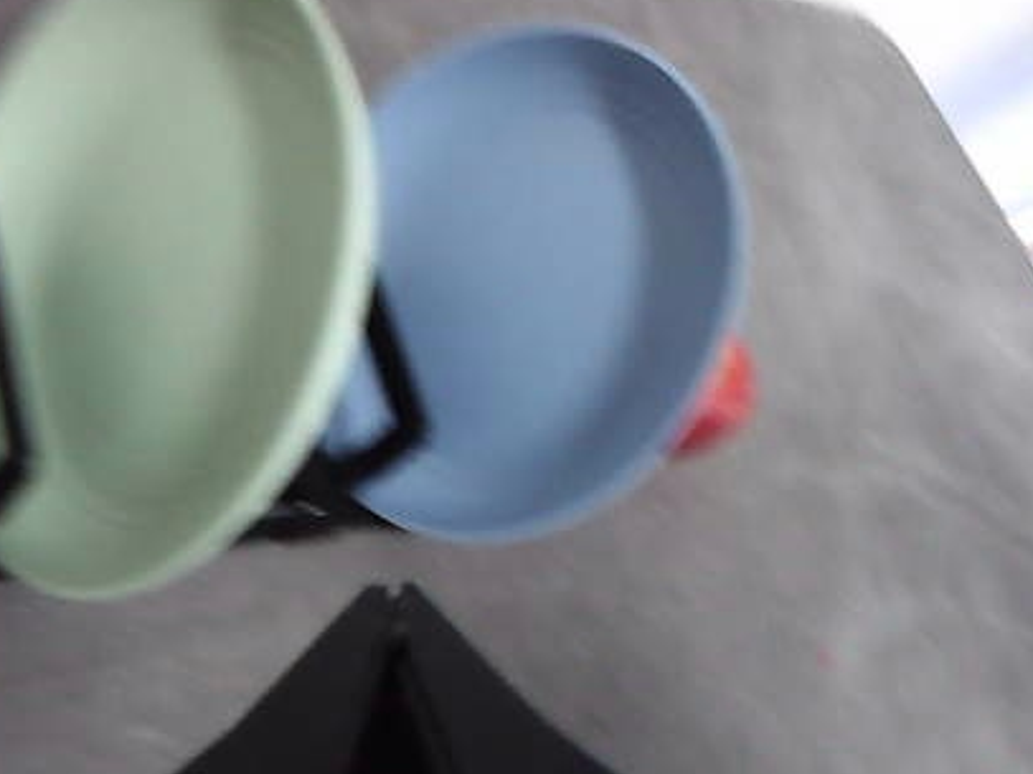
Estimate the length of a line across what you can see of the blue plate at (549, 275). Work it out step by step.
True span ≈ 18.5 cm
Opposite edges: (540, 530), (566, 31)
Apparent span = √((566 − 540)² + (530 − 31)²) = 500 px
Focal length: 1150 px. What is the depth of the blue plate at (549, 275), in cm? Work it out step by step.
Depth = focal length × true span ÷ apparent span = 1150 × 18.5 ÷ 500 = 42.5 cm
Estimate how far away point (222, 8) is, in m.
0.343
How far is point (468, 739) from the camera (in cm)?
9.3
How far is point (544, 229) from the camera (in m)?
0.454
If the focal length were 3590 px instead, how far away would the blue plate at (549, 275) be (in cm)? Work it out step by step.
Depth = focal length × true span ÷ apparent span = 3590 × 18.5 ÷ 500 = 132.8 cm
